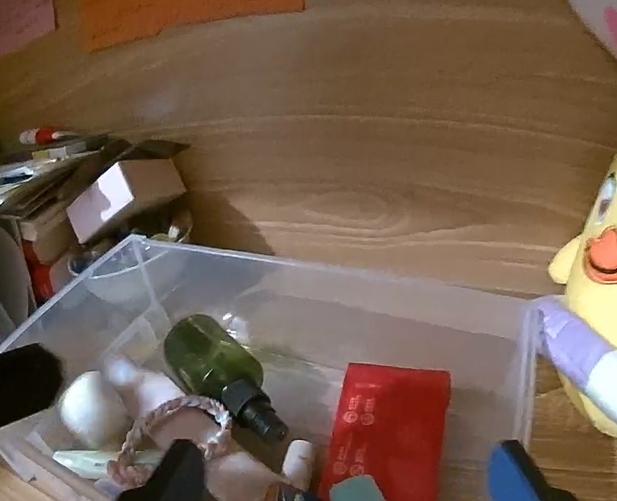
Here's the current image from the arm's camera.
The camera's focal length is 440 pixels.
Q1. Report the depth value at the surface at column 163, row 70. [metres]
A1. approximately 0.327 m

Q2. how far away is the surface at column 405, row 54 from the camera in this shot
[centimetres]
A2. approximately 26.7 cm

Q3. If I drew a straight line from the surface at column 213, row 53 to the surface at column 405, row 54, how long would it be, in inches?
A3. approximately 5.5 in

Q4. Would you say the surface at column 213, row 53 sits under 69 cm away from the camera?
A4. yes

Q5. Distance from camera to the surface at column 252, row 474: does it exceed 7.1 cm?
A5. yes

